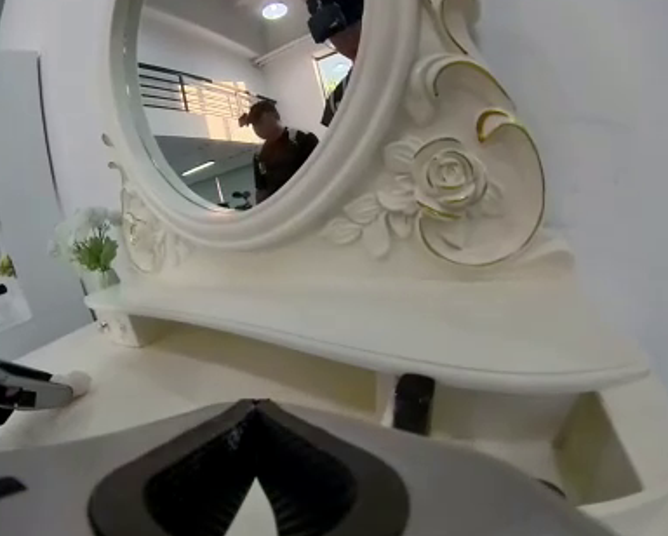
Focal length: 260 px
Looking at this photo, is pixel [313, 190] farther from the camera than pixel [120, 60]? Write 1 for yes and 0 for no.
0
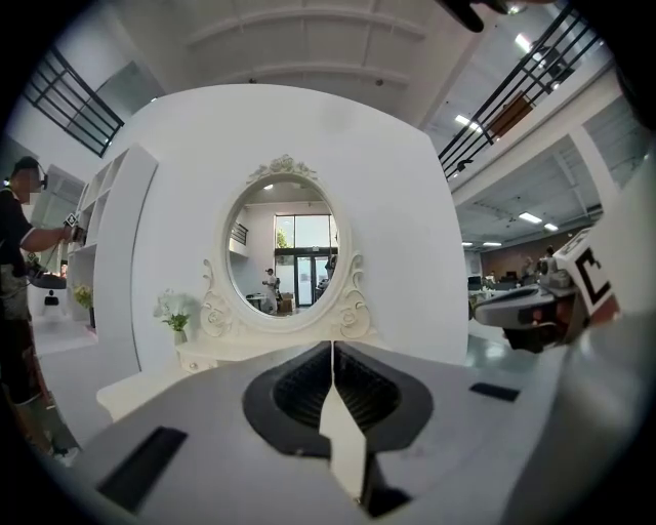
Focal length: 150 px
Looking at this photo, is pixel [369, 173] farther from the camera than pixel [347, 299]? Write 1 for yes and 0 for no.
1
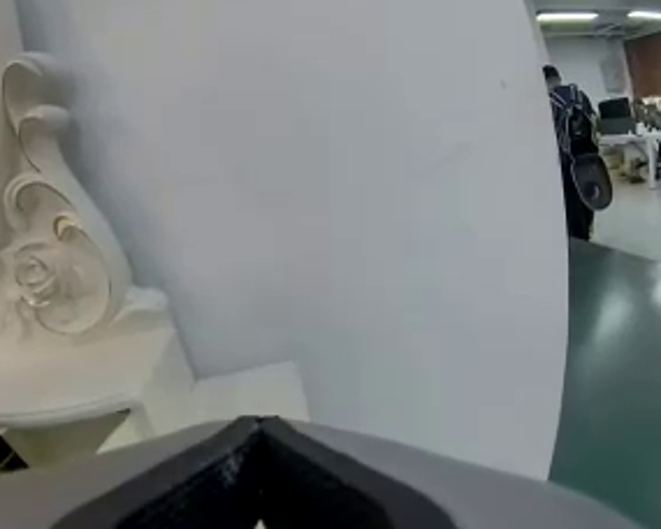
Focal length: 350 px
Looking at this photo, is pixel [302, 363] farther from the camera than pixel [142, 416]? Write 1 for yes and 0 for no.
1
